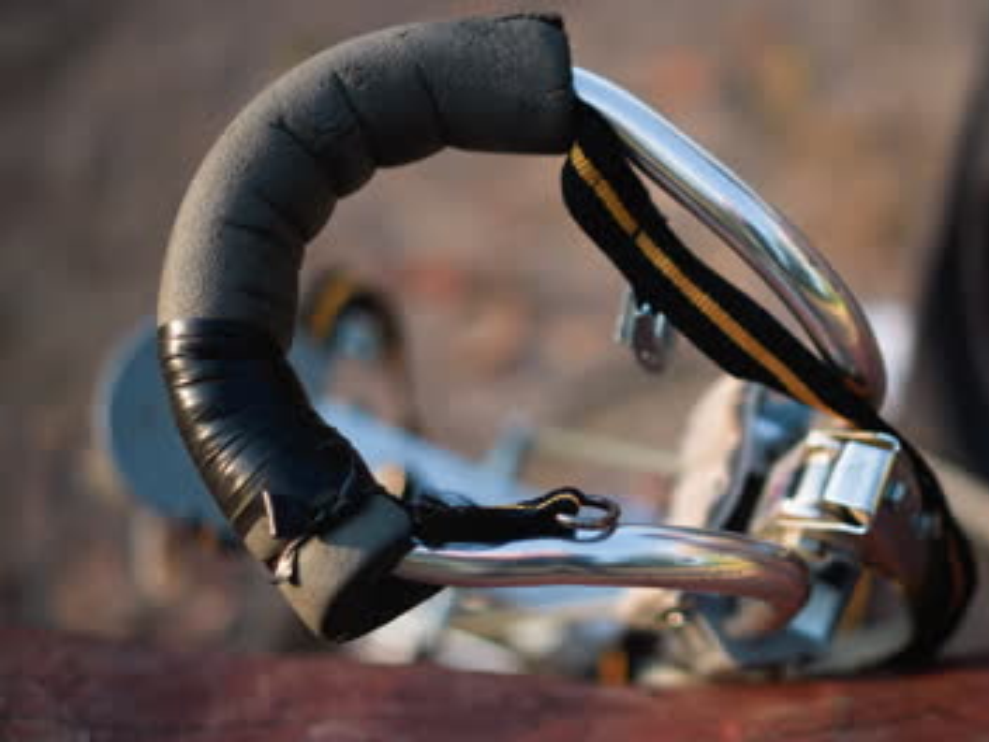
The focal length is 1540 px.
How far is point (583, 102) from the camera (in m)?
0.492
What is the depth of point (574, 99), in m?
0.490
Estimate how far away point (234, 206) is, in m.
0.475
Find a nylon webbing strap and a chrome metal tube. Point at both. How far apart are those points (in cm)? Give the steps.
Nylon webbing strap: at (743, 344), depth ~ 51.6 cm
Chrome metal tube: at (630, 566), depth ~ 49.2 cm
Gap in the image plane ~ 8.1 cm
Depth gap = 51.6 - 49.2 = 2.4 cm
Total distance = sqrt(gap in the image plane**2 + depth gap**2) = sqrt(8.1**2 + 2.4**2) = 8.4 cm
